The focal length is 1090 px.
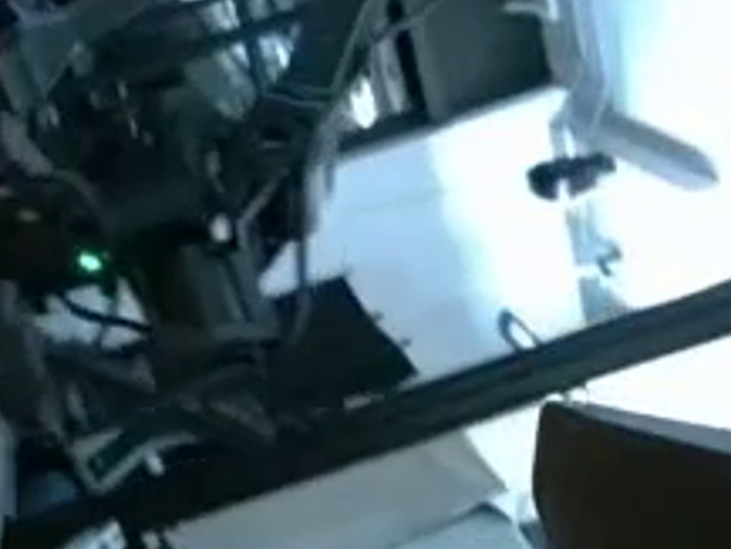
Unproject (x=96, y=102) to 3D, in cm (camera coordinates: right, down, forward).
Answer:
(-18.3, -11.6, 71.8)

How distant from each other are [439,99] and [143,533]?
324.4cm

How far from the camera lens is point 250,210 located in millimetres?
642

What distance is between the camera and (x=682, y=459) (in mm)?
89

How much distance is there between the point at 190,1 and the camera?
740 mm

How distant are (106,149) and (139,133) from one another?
24 millimetres

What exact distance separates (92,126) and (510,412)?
1.220 feet

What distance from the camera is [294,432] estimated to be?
0.849 metres

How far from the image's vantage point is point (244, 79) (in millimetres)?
701

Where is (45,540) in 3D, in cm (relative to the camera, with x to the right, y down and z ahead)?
(-24.3, 20.2, 79.9)

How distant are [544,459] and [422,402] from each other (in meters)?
0.742

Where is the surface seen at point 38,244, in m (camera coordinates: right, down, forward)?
(-0.188, -0.017, 0.605)

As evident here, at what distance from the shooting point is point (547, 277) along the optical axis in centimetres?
412.5

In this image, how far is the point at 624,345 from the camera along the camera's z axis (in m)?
0.827

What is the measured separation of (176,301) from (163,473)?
0.263m

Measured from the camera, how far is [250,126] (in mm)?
672

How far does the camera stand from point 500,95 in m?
3.971
